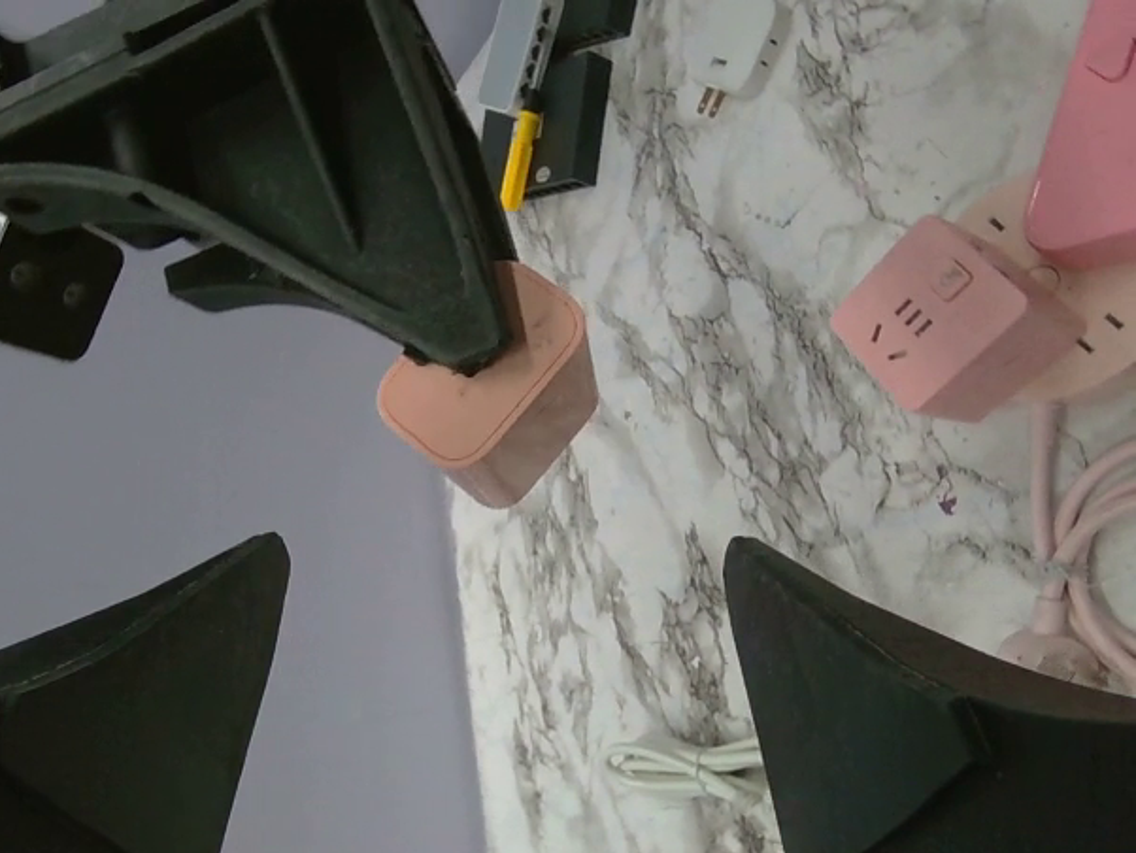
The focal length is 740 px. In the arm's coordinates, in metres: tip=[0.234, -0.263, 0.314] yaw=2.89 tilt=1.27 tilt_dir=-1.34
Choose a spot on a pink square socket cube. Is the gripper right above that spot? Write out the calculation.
Pink square socket cube: at (950, 325)
Going straight down, the gripper lands at: (1103, 556)
Error right in the picture ≈ -0.010 m
Error up in the picture ≈ 0.088 m
Picture right, in the arm's axes = (cos(yaw), sin(yaw)) = (cos(2.89), sin(2.89)) = (-0.969, 0.249)
Picture up, in the arm's axes = (-sin(yaw), cos(yaw)) = (-0.249, -0.969)
Move = error right × picture right + error up × picture up = -0.010 × (-0.969, 0.249) + 0.088 × (-0.249, -0.969) = (-0.012, -0.088) m
Goal = tip + move = (0.234, -0.263) + (-0.012, -0.088) = (0.222, -0.351) m
Distance to move = √((-0.012)² + (-0.088)²) = 0.089 m
Lined up (within 0.02 m)? 0.089 ≥ 0.02, so no
